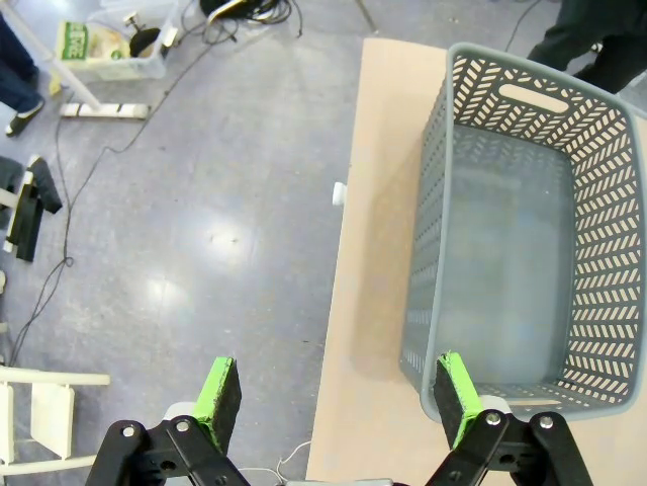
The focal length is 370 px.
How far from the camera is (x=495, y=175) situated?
14.78 inches

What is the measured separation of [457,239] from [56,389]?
1.365 metres

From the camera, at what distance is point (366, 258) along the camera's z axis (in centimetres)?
36.2

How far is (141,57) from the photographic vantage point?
1.327 meters

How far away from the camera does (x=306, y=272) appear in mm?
1229

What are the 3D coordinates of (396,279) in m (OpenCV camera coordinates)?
(0.072, 0.033, 0.359)

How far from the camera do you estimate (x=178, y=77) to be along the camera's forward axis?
136.5 cm

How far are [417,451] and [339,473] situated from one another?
8.5 cm

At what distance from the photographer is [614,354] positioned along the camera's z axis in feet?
0.863

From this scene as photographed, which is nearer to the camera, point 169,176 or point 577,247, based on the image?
point 577,247

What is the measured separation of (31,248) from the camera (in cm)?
123.6

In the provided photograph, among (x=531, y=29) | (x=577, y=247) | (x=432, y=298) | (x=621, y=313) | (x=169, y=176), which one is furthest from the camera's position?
(x=531, y=29)

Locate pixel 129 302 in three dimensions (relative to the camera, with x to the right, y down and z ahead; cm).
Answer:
(-71.8, 20.6, 121.8)

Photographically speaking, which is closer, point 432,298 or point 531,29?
point 432,298

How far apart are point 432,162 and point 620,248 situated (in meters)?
0.216

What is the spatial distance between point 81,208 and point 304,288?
0.984 meters

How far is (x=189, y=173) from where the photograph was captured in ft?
4.229

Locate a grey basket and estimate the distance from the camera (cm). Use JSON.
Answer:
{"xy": [435, 254], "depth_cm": 25.0}
